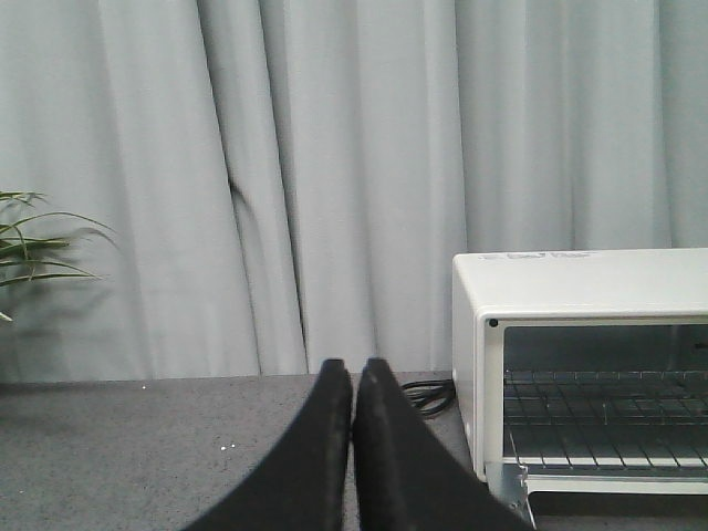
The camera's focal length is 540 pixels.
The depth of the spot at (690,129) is 29.6in.
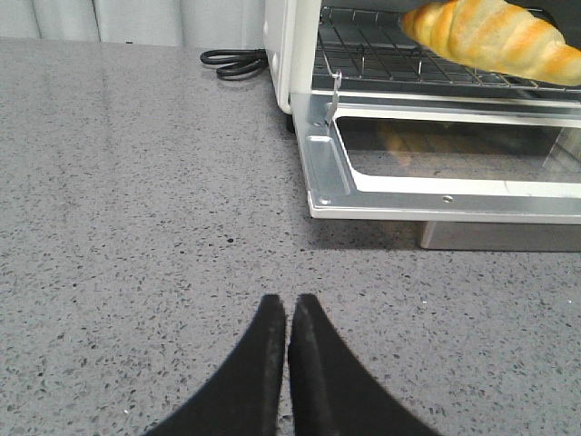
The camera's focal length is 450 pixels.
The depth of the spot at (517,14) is 13.6in.
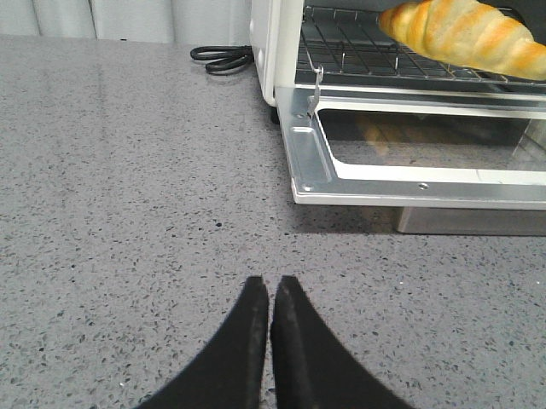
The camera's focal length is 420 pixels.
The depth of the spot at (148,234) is 10.5in.
